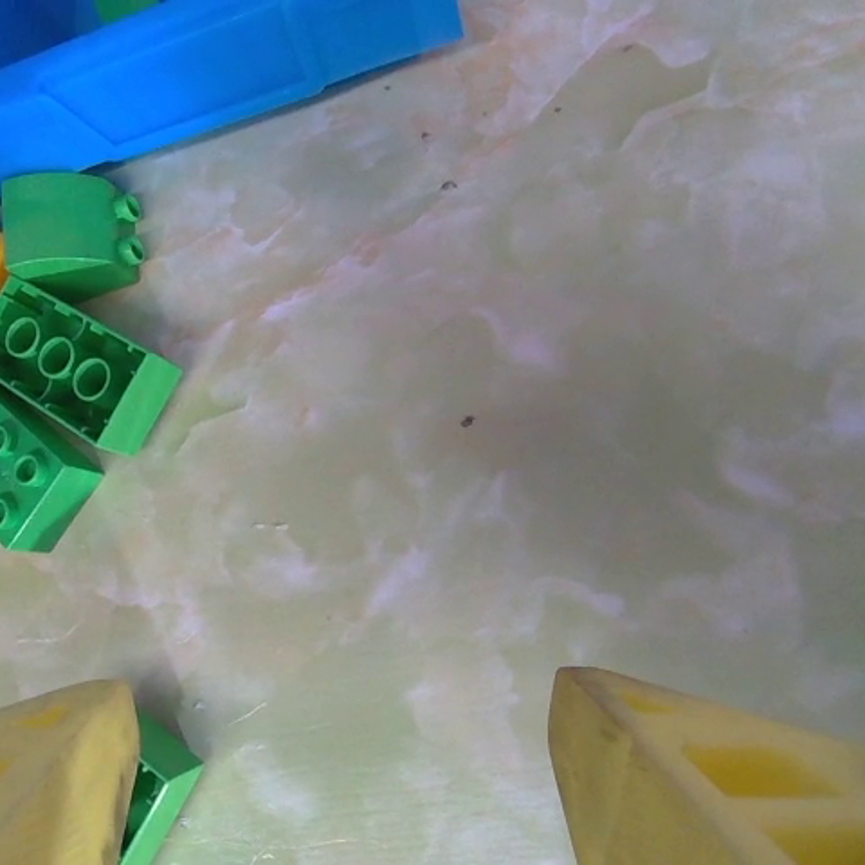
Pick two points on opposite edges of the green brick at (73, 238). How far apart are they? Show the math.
Physical span ≈ 4.0 cm
Edges: (6, 238), (137, 238)
Span in the image = 137 - 6 = 131 px
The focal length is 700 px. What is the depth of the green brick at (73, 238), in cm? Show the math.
Distance from the camera = focal length × physical span / span in the image = 700 × 4.0 / 131 = 21.4 cm
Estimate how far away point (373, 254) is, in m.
0.21
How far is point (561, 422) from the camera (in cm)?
18.4
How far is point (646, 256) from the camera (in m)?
0.18
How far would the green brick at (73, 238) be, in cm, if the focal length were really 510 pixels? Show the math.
Distance from the camera = focal length × physical span / span in the image = 510 × 4.0 / 131 = 15.6 cm
